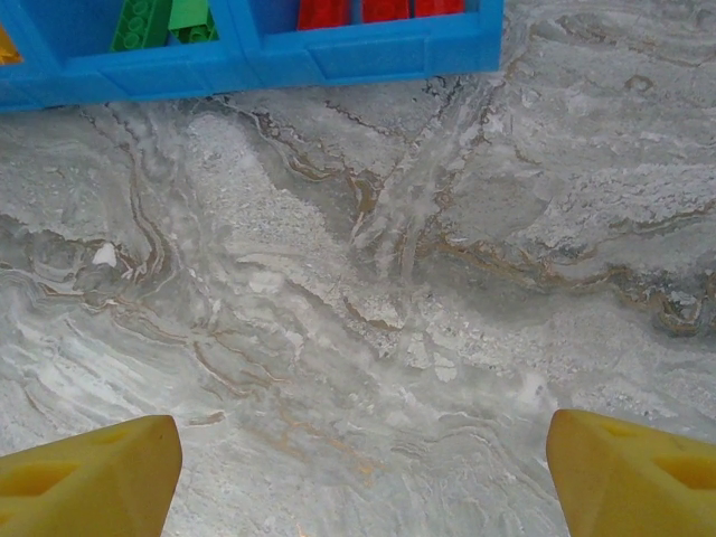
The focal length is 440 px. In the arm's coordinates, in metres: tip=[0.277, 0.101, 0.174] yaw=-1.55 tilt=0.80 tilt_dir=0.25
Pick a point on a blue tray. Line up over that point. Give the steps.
Blue tray: pixel (60, 36)
Spot straight below the gripper: (431, 422)
Gap right in the picture ≈ -0.235 m
Gap up in the picture ≈ 0.263 m
Picture right, in the arm's axes = (cos(yaw), sin(yaw)) = (cos(-1.55), sin(-1.55)) = (0.021, -1.000)
Picture up, in the arm's axes = (-sin(yaw), cos(yaw)) = (1.000, 0.021)
Move = gap right · picture right + gap up · picture up = -0.235 · (0.021, -1.000) + 0.263 · (1.000, 0.021) = (0.258, 0.241) m
Target = tip + move = (0.277, 0.101) + (0.258, 0.241) = (0.535, 0.342) m
Length of the move = √(0.258² + 0.241²) = 0.353 m
Already lined up (within 0.02 m)? 0.353 ≥ 0.02, so no
